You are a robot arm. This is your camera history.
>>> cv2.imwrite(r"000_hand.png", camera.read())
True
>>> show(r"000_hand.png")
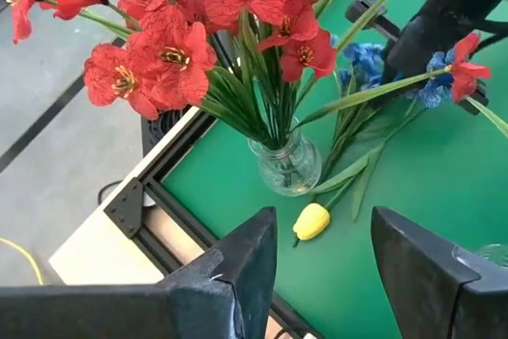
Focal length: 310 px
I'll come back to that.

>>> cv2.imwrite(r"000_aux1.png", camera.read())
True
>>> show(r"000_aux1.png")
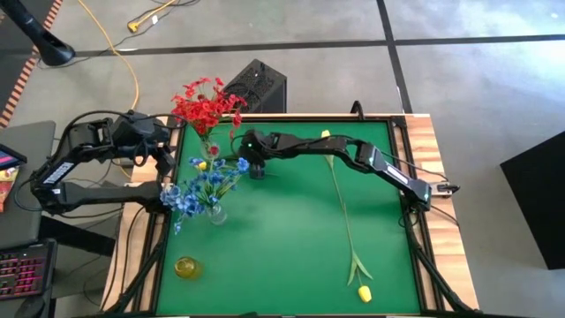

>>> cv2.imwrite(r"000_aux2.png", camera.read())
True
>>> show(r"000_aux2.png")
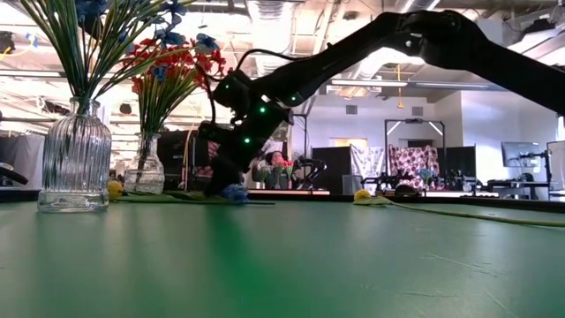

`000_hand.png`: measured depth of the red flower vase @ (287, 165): 32 centimeters
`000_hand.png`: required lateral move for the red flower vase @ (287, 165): left
